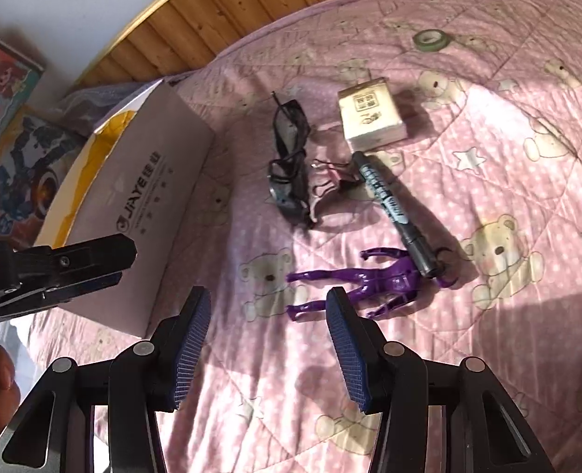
Relative to the camera, the spot at pixel (370, 4) sits at a depth of 0.403m.
The nearer to the camera, of the spot at pixel (401, 264) and the spot at pixel (275, 97), is the spot at pixel (401, 264).
Measured in 3D, the distance from the spot at pixel (370, 4) to the spot at pixel (150, 133) is 0.471m.
The z-distance from the camera to the spot at pixel (150, 133) is 0.295m.
Measured from the camera, the spot at pixel (493, 88) is 0.208m away.
The distance between the lens and the spot at pixel (343, 53) is 0.351m.
